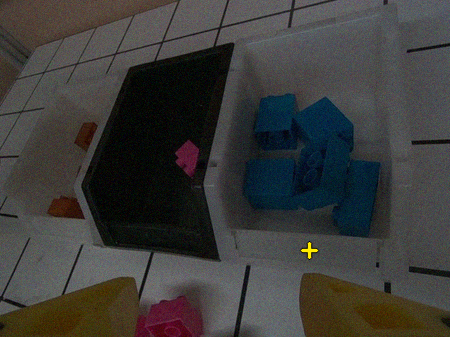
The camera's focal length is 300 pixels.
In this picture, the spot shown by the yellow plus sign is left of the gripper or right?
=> Right
